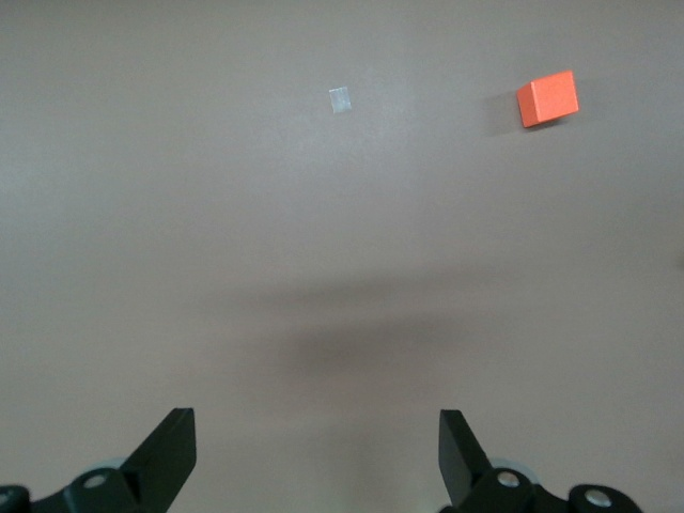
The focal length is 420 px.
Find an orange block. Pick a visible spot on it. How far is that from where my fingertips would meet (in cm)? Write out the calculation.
Where the fingertips would meet: pixel (319, 417), depth: about 16.4 cm
Orange block: pixel (547, 98), depth: about 49.6 cm
Forward = object depth - fingertip depth = 49.6 - 16.4 = 33.2 cm
Right of the fingertips: about 25.5 cm
Down from the fingertips: about -25.8 cm
Straight-line distance = sqrt(forward^2 + right^2 + down^2) = sqrt(33.2^2 + 25.5^2 + (-25.8)^2) = 49.2 cm
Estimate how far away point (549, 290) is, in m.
0.577
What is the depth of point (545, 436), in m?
0.615
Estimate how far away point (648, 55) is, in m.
0.522
